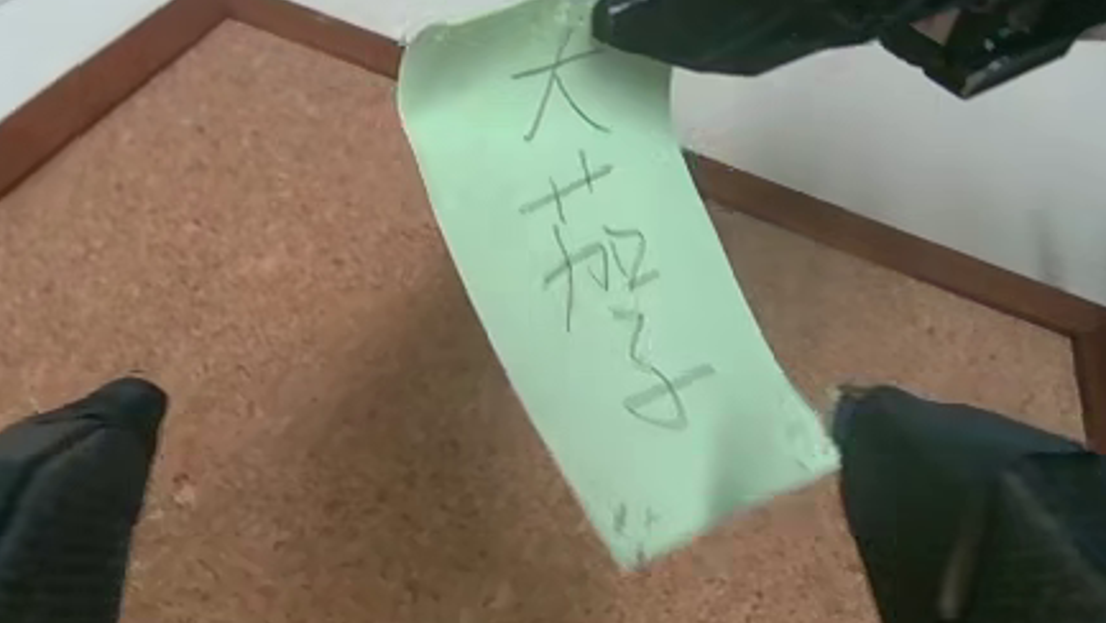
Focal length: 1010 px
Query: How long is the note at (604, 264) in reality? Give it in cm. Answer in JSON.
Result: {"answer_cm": 7.6}
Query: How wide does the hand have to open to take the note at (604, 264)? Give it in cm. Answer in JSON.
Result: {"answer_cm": 3.5}
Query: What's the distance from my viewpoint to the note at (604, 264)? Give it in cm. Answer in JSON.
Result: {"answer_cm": 13.4}
